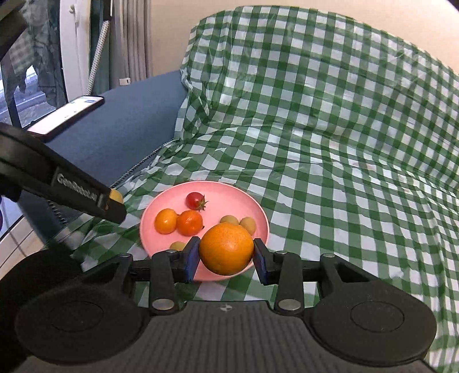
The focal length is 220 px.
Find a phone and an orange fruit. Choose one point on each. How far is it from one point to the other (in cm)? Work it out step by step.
Phone: pixel (50, 126), depth ≈ 25.1 cm
Orange fruit: pixel (227, 245), depth ≈ 12.2 cm
Offset in the image plane ≈ 32.1 cm
Depth offset = 25.1 - 12.2 = 12.9 cm
Straight-line distance = sqrt(offset in the image plane^2 + depth offset^2) = sqrt(32.1^2 + 12.9^2) = 34.6 cm
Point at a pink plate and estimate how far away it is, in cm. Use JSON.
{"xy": [227, 200], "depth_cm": 39.5}
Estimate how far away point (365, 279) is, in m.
0.066
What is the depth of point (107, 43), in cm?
59.0
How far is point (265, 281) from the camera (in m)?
0.096
